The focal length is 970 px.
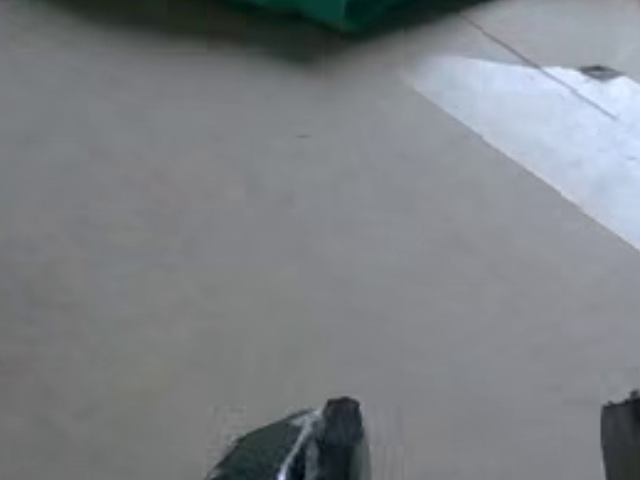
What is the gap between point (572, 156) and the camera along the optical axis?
0.281m

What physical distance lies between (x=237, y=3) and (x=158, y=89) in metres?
0.058

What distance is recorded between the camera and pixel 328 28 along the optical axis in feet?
1.165

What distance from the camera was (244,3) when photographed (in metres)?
0.383

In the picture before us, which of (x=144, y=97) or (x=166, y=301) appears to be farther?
(x=144, y=97)

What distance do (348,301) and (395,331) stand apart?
0.017 m

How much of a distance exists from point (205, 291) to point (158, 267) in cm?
2.0

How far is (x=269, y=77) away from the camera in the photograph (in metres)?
0.340

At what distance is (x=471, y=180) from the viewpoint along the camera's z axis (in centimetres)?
27.9

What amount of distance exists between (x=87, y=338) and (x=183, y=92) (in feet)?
0.374

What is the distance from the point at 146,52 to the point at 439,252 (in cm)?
16.2

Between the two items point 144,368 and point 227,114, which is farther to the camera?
point 227,114

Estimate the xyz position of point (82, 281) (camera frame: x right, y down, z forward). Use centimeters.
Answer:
(-6.7, 1.2, 28.1)

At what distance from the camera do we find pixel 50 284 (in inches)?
11.10

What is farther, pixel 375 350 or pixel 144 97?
pixel 144 97

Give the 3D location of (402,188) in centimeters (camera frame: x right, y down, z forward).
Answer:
(2.4, -1.5, 28.2)

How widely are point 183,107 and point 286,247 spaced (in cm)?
8.8

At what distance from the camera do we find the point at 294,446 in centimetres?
8.3

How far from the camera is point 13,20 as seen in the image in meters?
0.409

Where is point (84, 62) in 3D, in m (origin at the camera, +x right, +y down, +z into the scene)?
(-0.086, -0.065, 0.373)

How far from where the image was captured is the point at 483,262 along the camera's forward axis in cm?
25.4
